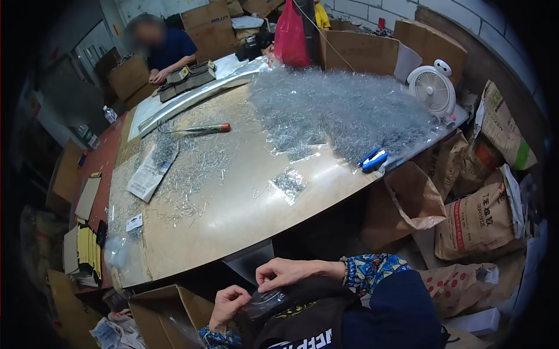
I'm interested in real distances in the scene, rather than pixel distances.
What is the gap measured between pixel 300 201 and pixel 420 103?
706 millimetres

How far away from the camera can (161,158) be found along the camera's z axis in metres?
0.562

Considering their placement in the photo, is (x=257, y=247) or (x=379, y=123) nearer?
(x=257, y=247)

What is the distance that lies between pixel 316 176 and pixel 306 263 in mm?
251

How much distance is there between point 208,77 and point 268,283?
959mm

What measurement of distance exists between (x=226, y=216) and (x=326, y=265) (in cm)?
29.1

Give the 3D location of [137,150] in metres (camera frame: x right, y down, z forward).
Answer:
(-0.692, -0.140, 0.647)

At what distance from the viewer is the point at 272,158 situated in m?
0.547

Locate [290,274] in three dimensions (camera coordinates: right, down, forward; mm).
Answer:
(18, 192, 327)

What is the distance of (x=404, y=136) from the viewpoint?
499 mm

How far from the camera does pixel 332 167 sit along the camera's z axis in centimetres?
51.4

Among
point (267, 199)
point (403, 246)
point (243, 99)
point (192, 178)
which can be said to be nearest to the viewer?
point (267, 199)

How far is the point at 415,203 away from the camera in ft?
2.578

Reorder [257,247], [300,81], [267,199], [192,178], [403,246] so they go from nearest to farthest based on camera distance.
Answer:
[257,247] < [267,199] < [192,178] < [300,81] < [403,246]

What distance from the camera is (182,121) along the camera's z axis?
69.3 centimetres

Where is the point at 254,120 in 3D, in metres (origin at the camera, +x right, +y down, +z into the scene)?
(-0.101, -0.218, 0.632)

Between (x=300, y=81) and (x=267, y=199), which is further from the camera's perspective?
(x=300, y=81)

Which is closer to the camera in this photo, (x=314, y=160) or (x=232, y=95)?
(x=314, y=160)

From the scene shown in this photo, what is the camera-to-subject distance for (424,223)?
0.603 meters

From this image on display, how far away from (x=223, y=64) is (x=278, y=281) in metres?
1.156

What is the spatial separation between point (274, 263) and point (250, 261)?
0.119 meters

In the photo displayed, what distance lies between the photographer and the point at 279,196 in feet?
1.596

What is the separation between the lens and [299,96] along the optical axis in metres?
0.600
